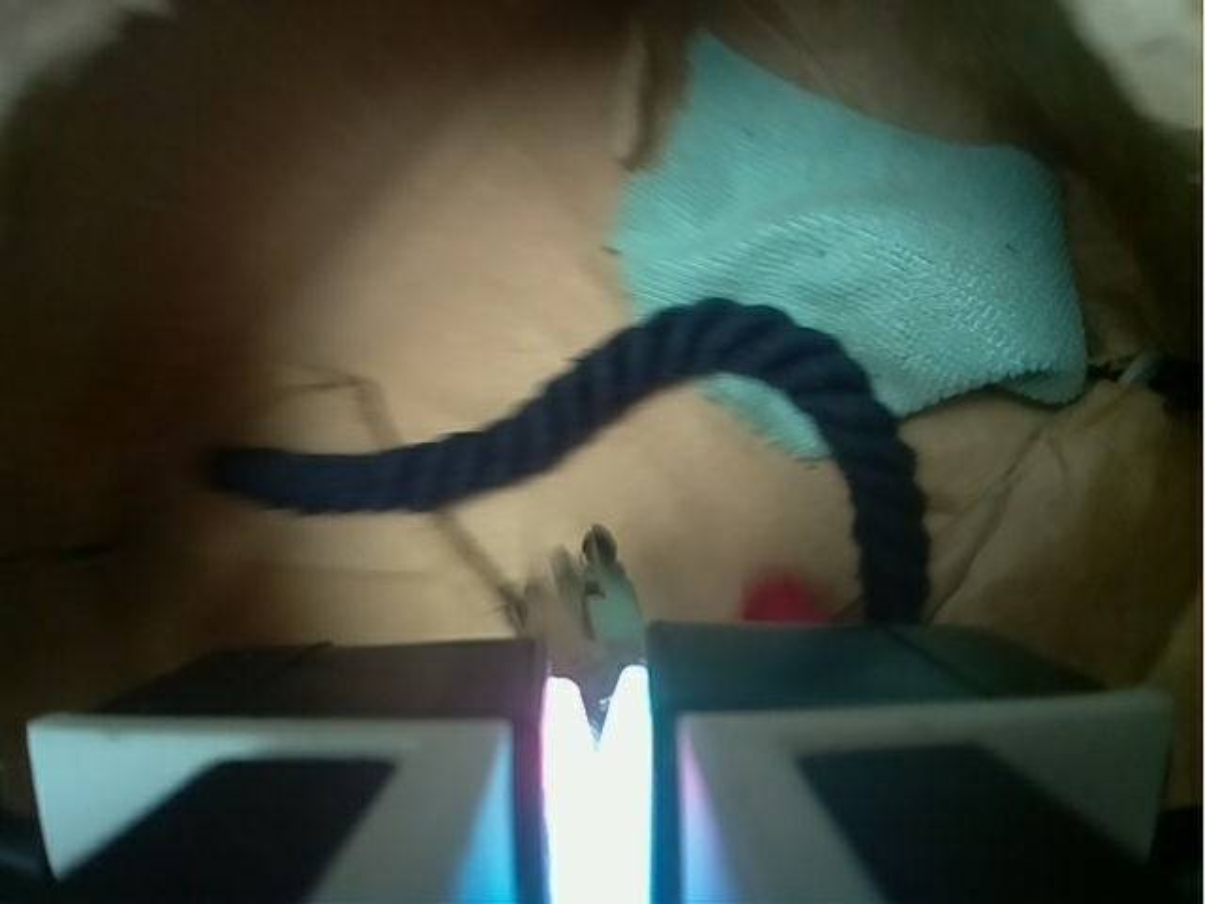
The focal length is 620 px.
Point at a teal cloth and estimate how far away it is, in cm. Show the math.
Pixel: (900, 243)
Endpoints: (655, 170), (1084, 330)
Size in pixels = √((1084 - 655)² + (330 - 170)²) = 458 px
True size ≈ 10.2 cm
Depth = focal length × true size / size in pixels = 620 × 10.2 / 458 = 13.8 cm
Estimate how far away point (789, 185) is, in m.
0.151
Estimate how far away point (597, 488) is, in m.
0.167
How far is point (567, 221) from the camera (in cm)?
16.6
